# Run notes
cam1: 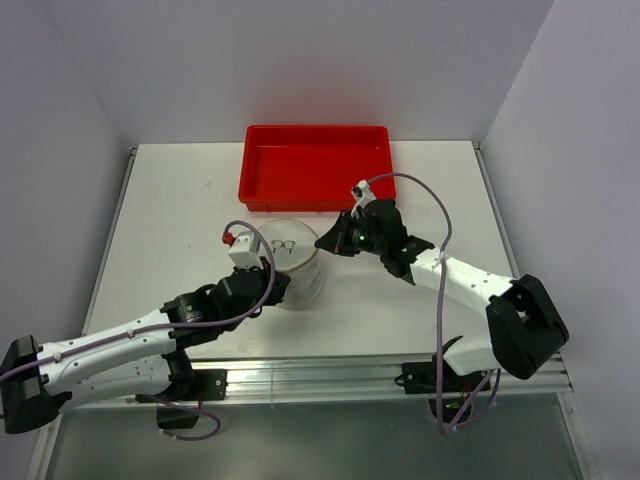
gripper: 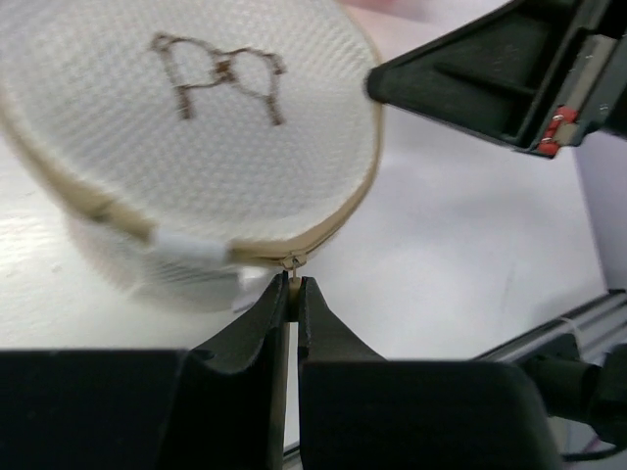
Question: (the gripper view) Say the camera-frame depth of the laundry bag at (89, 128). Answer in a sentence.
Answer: The depth of the laundry bag at (89, 128) is 12.2 cm.

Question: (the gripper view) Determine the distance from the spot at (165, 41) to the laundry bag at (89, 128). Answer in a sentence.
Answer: The Euclidean distance from the spot at (165, 41) to the laundry bag at (89, 128) measures 4.8 cm.

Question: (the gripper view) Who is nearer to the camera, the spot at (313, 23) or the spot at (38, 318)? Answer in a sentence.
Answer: The nearer to the camera, of the spot at (313, 23) and the spot at (38, 318), is the spot at (313, 23).

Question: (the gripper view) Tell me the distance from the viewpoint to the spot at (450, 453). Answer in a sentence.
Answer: The image puts the spot at (450, 453) at a depth of 2.9 cm.

